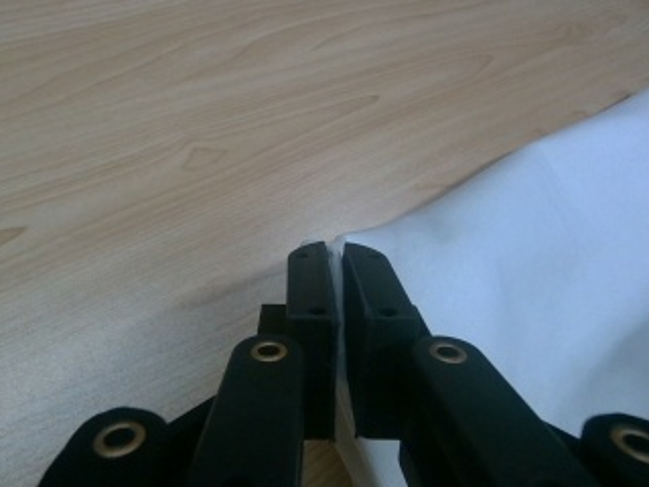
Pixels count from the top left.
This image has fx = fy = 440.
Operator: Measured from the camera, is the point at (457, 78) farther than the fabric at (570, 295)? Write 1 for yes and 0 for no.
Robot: 1
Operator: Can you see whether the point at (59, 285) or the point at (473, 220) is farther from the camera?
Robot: The point at (473, 220).
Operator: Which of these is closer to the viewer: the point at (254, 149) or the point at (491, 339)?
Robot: The point at (491, 339).
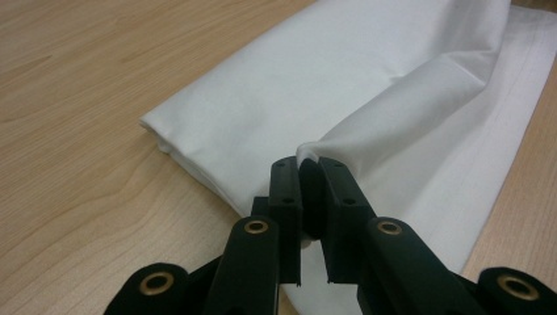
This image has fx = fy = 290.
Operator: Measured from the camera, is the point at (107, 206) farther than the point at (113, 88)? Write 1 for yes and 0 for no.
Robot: 0
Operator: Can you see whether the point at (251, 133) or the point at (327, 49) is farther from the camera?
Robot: The point at (327, 49).
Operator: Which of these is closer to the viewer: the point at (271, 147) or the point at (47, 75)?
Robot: The point at (271, 147).
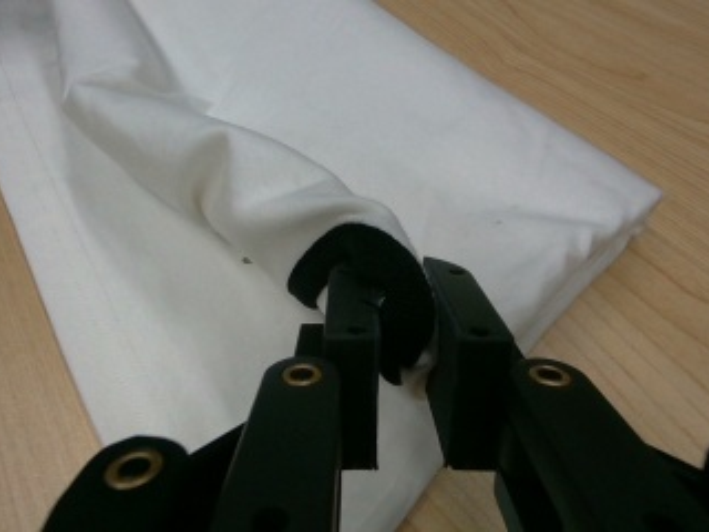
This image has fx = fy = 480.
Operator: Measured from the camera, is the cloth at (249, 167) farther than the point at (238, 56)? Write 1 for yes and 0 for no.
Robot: 0
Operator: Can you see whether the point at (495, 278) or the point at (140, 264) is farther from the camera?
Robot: The point at (140, 264).
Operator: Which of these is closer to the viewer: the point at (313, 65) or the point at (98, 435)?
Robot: The point at (98, 435).
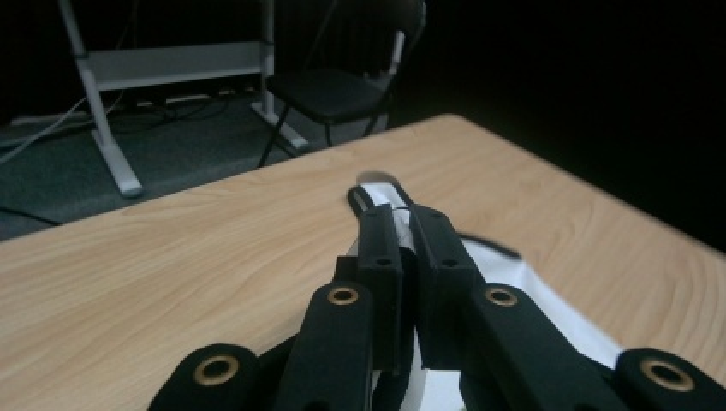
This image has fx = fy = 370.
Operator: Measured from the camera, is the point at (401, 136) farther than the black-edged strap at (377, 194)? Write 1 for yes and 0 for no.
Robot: 1
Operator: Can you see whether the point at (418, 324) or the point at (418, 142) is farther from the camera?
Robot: The point at (418, 142).
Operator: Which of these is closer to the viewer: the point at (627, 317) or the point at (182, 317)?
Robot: The point at (182, 317).
